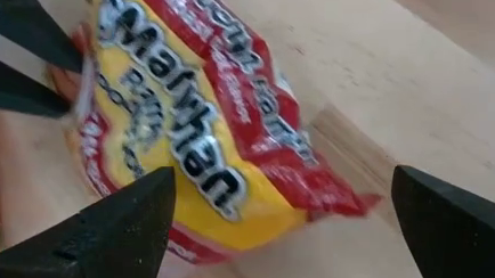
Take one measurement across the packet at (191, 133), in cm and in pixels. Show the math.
Real size: about 10.3 cm
Edges: (93, 0), (270, 241)
Size in pixels = sqrt((270 - 93)^2 + (241 - 0)^2) = 299 px
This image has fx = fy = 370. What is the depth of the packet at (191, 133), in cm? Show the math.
Distance from the camera = focal length * real size / size in pixels = 370 * 10.3 / 299 = 12.7 cm
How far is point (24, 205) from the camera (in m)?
0.202
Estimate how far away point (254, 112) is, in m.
0.115
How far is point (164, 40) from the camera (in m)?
0.119
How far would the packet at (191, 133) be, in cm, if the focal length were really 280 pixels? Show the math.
Distance from the camera = focal length * real size / size in pixels = 280 * 10.3 / 299 = 9.6 cm
